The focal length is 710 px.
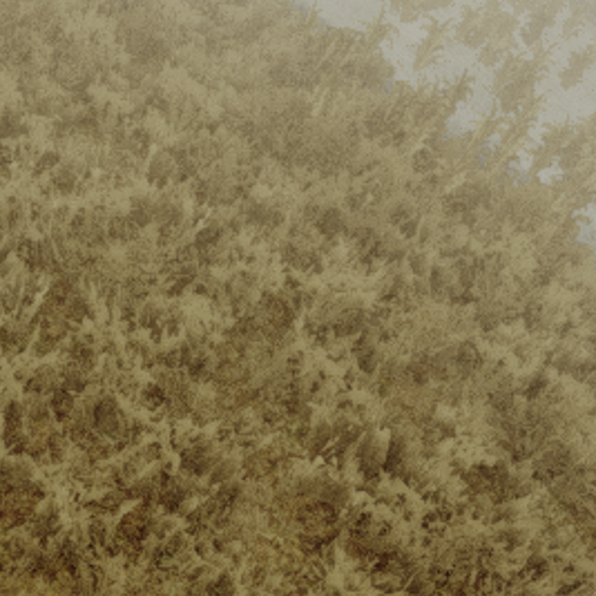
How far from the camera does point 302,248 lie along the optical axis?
5.12 meters

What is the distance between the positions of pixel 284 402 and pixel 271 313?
2.40 ft

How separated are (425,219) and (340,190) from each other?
2.87ft

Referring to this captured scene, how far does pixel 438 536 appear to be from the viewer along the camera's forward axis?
3.94 meters

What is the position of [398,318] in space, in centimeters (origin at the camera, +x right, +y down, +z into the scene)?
(72, 12, 513)

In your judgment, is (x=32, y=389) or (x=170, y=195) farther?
(x=170, y=195)

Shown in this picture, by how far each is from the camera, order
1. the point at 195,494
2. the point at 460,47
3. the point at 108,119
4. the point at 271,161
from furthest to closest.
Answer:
the point at 460,47 > the point at 271,161 > the point at 108,119 > the point at 195,494

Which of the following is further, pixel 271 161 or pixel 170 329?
pixel 271 161

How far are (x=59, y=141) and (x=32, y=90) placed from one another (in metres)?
0.54

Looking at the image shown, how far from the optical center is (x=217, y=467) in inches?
153

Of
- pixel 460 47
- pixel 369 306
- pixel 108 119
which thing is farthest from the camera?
pixel 460 47

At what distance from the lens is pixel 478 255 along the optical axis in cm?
591

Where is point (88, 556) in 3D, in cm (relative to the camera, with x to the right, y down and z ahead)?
(-91, 110, 327)

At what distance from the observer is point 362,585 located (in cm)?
334

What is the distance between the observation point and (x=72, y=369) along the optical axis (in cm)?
392

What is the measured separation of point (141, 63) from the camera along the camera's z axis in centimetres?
658

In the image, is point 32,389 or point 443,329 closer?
point 32,389

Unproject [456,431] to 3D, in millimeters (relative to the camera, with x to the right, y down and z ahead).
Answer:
(1019, 832, 4651)

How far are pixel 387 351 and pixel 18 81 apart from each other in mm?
3484

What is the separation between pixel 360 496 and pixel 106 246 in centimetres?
210

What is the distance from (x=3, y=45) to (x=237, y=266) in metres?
3.01

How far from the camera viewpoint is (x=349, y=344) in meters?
4.76

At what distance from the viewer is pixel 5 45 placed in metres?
5.76
